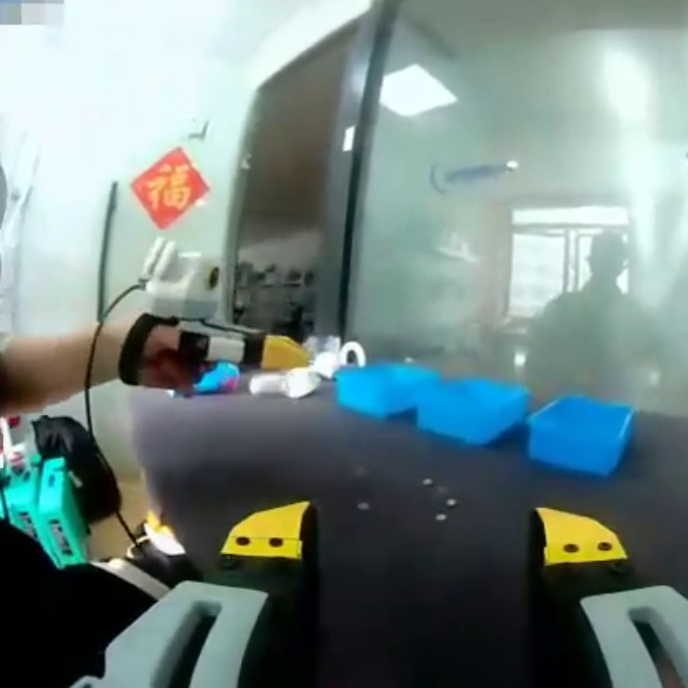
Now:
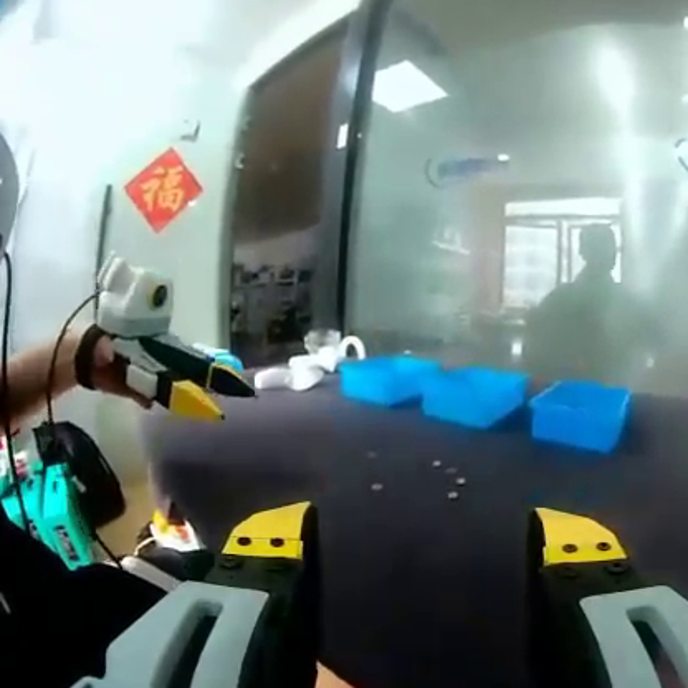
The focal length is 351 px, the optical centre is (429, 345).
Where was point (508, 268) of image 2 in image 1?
[514, 277]
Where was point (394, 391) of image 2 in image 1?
[391, 401]
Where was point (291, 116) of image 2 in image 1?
[300, 118]
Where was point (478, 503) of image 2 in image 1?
[470, 523]
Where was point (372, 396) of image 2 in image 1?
[368, 406]
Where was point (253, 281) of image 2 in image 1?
[260, 282]
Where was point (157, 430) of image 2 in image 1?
[149, 433]
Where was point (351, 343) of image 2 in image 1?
[352, 349]
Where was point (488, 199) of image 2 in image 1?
[495, 206]
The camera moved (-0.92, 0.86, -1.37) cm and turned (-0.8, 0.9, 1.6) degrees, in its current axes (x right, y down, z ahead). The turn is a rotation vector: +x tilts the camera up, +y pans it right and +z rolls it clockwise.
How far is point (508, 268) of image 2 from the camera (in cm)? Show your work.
In image 1: (514, 277)
Lens distortion: small
Without the rotation = (514, 277) rotated by (0.8, -0.9, -1.6) degrees = (506, 270)
Parallax in x = 506 − 508 = -2 px, too small to triangulate
Depth ≈ 79.5 cm
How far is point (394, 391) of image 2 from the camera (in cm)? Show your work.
In image 1: (391, 401)
Lens distortion: small
Without the rotation = (391, 401) rotated by (0.8, -0.9, -1.6) degrees = (387, 397)
Parallax in x = 387 − 394 = -7 px, too small to triangulate
Depth ≈ 56.2 cm
